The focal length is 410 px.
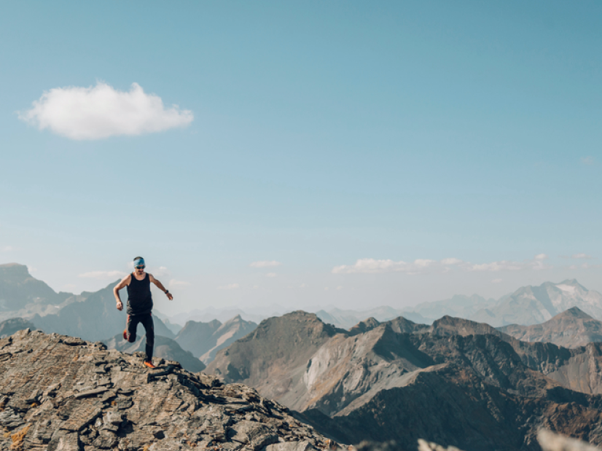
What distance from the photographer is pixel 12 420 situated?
572 inches

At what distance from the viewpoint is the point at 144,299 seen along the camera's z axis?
15172mm

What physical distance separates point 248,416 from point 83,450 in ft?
17.7

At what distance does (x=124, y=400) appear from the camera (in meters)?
15.0

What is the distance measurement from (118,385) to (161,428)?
140 inches

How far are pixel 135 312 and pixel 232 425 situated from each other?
5.37 m

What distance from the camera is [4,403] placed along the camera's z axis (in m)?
15.3

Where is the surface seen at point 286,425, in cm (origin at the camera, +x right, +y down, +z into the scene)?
(-55, 760, 1543)

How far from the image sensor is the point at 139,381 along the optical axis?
16072mm

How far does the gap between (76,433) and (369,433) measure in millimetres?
74519

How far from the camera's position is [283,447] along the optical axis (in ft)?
40.8

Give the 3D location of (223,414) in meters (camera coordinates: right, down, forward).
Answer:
(-2.68, 6.54, 14.00)

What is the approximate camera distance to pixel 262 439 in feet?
42.0

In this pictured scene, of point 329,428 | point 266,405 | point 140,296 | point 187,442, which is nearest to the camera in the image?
point 187,442

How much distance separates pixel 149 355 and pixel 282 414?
6239mm

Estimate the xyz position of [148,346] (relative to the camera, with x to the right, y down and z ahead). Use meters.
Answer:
(-6.28, 4.99, 16.66)

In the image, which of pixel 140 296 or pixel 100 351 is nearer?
pixel 140 296

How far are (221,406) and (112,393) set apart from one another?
4199 mm

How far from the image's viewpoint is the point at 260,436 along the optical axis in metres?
13.0

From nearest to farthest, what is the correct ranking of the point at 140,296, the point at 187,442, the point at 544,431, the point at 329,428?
the point at 544,431 < the point at 187,442 < the point at 140,296 < the point at 329,428

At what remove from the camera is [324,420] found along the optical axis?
6953 cm

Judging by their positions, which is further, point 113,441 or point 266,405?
point 266,405

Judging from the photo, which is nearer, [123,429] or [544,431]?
[544,431]
